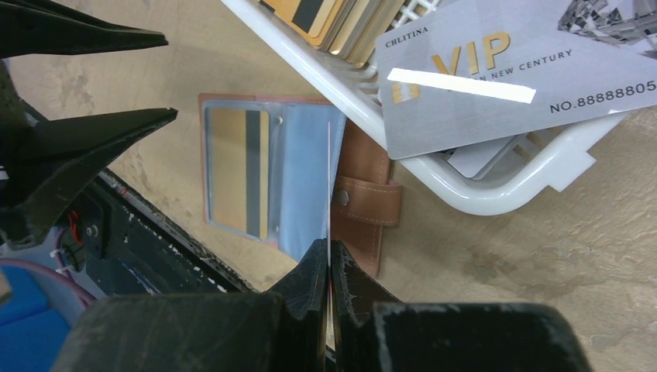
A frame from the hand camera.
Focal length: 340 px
what length is the gold striped credit card near (x=238, y=142)
A. 6.7 inches
B. 3.3 inches
C. 13.4 inches
B

How far would I have to move to get from the gold striped credit card near (x=238, y=142) to the silver VIP card near (x=500, y=69) in a straight line?
A. 1.9 inches
B. 3.5 inches
C. 6.5 inches
D. 12.0 inches
C

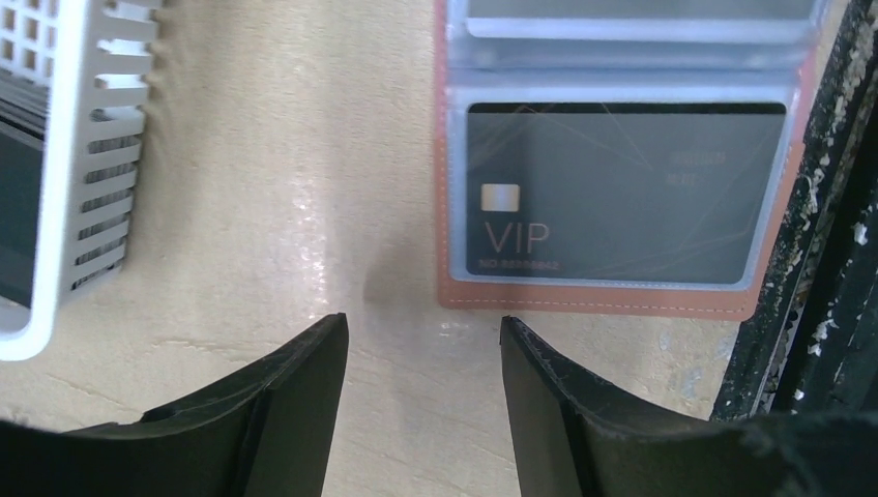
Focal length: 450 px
what length is the black card near (x=617, y=186)
A. 2.3 inches
B. 3.3 inches
C. 4.8 inches
B

How far would I have to move to get from the black card near (x=617, y=186) to the white slotted tray near (x=75, y=41) in a straight line?
A. 5.5 inches
B. 24.2 inches
C. 11.6 inches
A

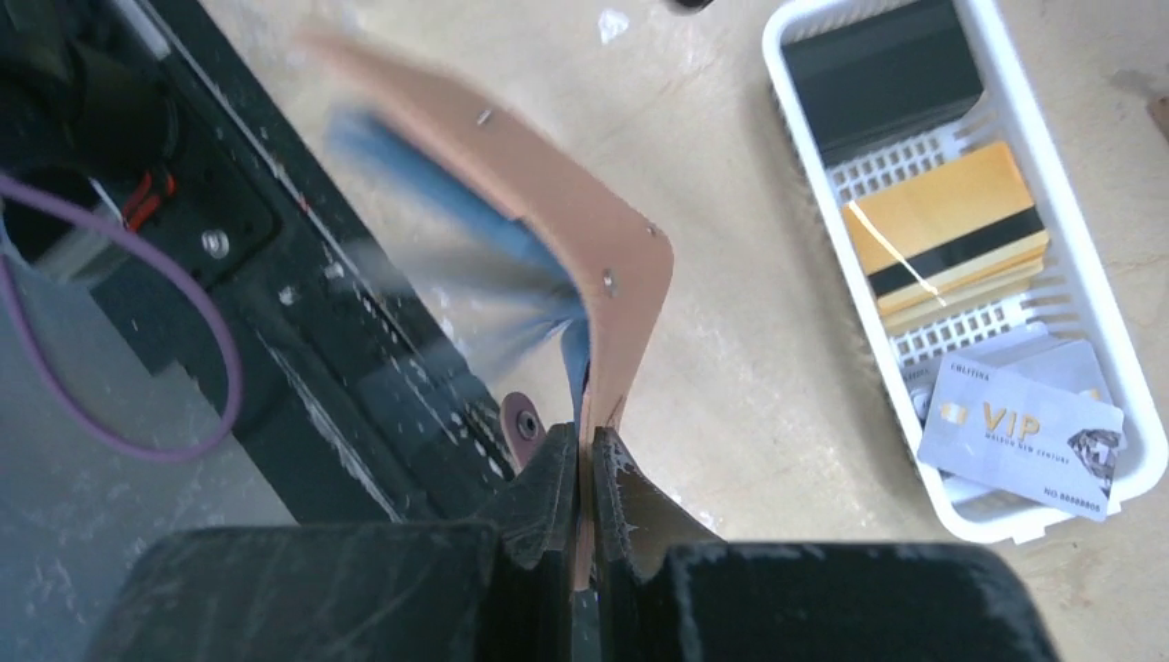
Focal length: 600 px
what length is the pale credit card near (x=1020, y=435)
A. 4.8 inches
B. 3.4 inches
C. 2.4 inches
D. 6.7 inches
B

How far would I have to move to get from the white tray near (x=1069, y=302) to the pale credit card near (x=1020, y=435) in a straight line?
A. 2.8 inches
B. 5.7 inches
A

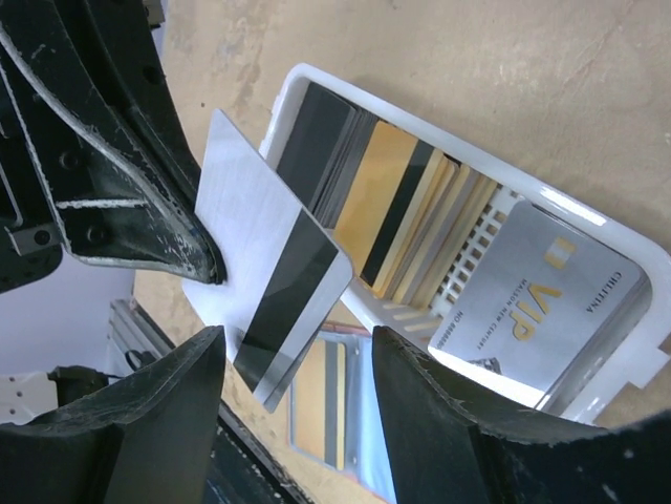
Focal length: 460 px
How far would I have to move to get from the silver VIP card near (x=550, y=284) to the white tray near (x=637, y=359) in a straight line?
A. 2.7 inches
B. 1.6 inches
C. 0.5 inches
D. 0.9 inches
B

